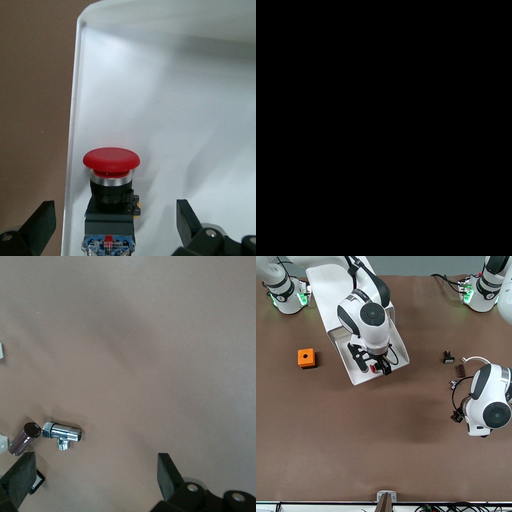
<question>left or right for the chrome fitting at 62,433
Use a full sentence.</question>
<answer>From the hand's current position, the chrome fitting at 62,433 is to the left.</answer>
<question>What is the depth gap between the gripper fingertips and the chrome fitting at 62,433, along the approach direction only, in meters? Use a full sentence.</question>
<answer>The along-axis distance from the fingertips to the chrome fitting at 62,433 works out to 0.144 m.</answer>
